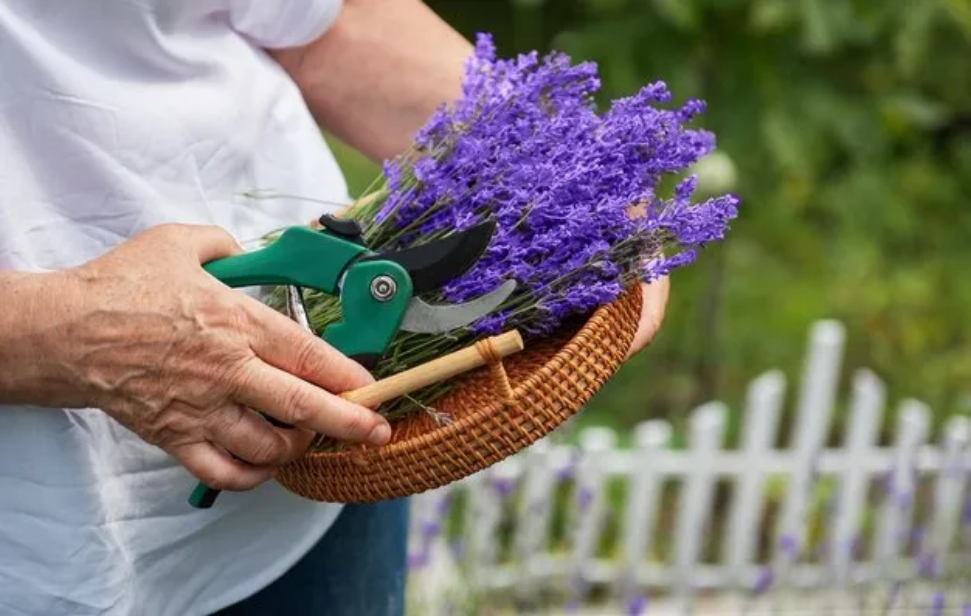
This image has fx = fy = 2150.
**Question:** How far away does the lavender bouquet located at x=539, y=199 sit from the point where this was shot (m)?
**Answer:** Depth: 1.130 m.

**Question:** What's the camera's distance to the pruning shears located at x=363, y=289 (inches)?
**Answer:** 42.2 in or so.

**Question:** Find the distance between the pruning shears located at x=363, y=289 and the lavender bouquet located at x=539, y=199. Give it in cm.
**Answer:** ~11.6 cm

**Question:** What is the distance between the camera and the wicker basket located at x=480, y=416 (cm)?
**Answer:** Close to 106.7 cm.

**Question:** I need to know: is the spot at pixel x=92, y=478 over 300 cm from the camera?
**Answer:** No.

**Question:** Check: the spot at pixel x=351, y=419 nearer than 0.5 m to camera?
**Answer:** No.

